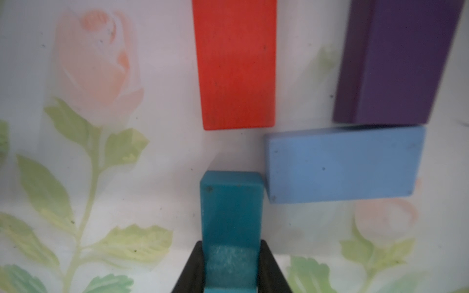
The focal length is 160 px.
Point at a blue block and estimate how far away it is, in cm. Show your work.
Location: (359, 162)
Edges: (266, 168), (419, 159)
Apparent span = √((419 − 266)² + (168 − 159)²) = 153 px
True span ≈ 6.2 cm
Distance from the camera = focal length × true span / apparent span = 160 × 6.2 / 153 = 6.5 cm
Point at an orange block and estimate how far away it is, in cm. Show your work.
Location: (235, 26)
Edges: (198, 64), (275, 64)
Apparent span = 275 − 198 = 77 px
True span ≈ 2.7 cm
Distance from the camera = focal length × true span / apparent span = 160 × 2.7 / 77 = 5.6 cm
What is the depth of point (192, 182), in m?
0.087
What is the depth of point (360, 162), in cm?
6.8
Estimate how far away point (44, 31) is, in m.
0.071
